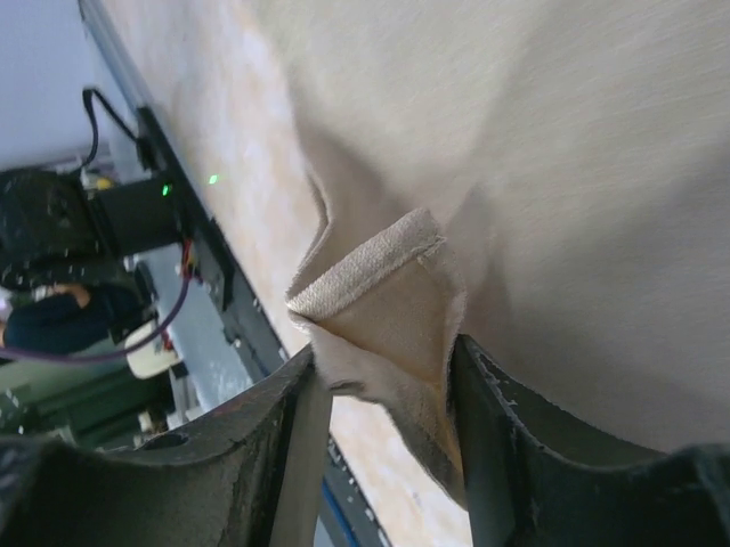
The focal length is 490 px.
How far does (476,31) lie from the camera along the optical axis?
0.120m

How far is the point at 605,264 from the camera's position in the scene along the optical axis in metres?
0.110

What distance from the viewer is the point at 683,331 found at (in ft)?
0.324

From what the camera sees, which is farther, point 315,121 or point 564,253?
point 315,121

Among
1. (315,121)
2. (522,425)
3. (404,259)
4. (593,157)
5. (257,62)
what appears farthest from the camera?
(257,62)

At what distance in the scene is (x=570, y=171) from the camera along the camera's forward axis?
0.110 m

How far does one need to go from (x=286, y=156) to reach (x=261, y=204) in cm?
6.1

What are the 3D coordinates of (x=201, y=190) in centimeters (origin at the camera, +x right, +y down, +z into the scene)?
(-13.1, -6.7, 41.0)

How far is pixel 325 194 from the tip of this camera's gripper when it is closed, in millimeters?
83

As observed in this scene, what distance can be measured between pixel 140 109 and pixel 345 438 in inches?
13.91

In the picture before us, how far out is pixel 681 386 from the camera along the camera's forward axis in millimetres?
103

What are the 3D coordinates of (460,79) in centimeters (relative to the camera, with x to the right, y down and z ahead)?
(2.6, -5.2, 13.0)

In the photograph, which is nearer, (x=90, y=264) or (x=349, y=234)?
(x=349, y=234)

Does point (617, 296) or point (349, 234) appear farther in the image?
point (349, 234)

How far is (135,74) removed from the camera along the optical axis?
467 millimetres

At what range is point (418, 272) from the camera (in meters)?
0.147

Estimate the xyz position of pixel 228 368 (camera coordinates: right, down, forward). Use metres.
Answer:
(-0.145, 0.103, 0.543)

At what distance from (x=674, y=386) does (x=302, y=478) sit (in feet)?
0.272

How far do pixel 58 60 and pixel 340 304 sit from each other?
657 mm

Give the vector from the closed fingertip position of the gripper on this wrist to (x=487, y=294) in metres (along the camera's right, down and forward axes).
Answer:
(0.029, -0.015, 0.000)

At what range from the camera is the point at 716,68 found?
79mm

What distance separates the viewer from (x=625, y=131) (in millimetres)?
96

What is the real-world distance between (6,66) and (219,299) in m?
0.420

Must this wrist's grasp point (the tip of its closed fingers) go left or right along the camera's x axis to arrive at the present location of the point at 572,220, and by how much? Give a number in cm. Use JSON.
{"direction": "right", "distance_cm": 4.1}

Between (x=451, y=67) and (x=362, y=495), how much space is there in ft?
0.926

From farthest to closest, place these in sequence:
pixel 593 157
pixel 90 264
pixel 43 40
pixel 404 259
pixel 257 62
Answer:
pixel 43 40 > pixel 90 264 > pixel 257 62 > pixel 404 259 > pixel 593 157

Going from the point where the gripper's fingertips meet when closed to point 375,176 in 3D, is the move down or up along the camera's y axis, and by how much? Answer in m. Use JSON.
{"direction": "up", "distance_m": 0.057}
